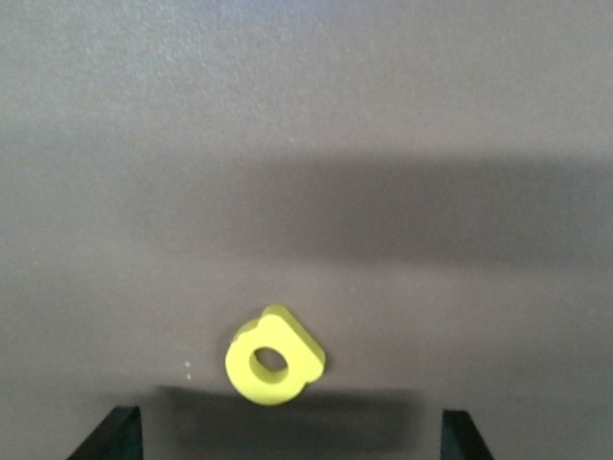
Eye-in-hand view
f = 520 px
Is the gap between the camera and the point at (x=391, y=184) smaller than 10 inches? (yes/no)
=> Yes
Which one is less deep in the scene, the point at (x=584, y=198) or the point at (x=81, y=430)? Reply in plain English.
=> Comparing how far the point at (x=584, y=198) and the point at (x=81, y=430) are from the camera, the nearer is the point at (x=584, y=198).
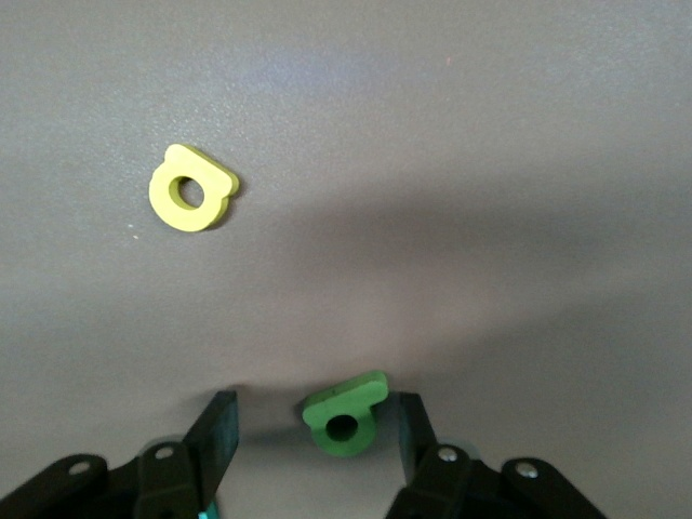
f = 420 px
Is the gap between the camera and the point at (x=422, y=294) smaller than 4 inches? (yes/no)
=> No
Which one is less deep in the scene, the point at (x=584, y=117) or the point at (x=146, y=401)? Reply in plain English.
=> Comparing how far the point at (x=584, y=117) and the point at (x=146, y=401) are from the camera, the nearer is the point at (x=584, y=117).
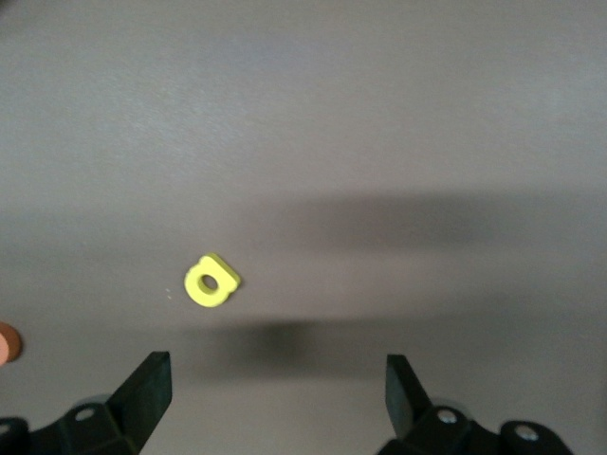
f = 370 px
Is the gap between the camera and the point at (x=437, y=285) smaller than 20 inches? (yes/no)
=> Yes
